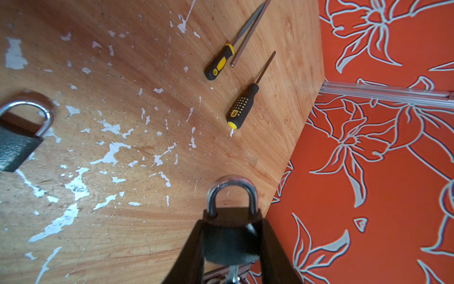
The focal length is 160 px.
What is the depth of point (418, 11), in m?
0.372
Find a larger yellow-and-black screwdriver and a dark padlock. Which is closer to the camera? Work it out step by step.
Larger yellow-and-black screwdriver: pixel (237, 115), depth ≈ 27.1 cm
Dark padlock: pixel (230, 227), depth ≈ 8.2 cm
Depths: 8.2 < 27.1
Closer to the camera: dark padlock
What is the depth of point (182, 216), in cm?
27.4
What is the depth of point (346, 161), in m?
0.581
